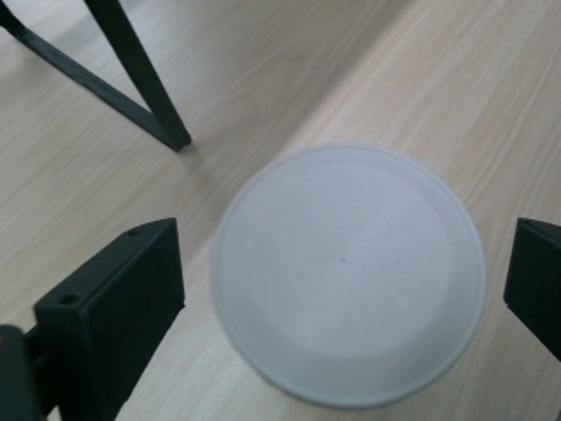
Q1. At what distance from the camera does the point at column 442, row 141 appear? (in cm)
A1. 32.8

Q2. Which is further into the scene, the point at column 197, row 144 or the point at column 213, row 390?
A2. point at column 197, row 144

Q3. What distance is the point at column 428, row 72 from the camera at? (in cm)
A3. 36.2

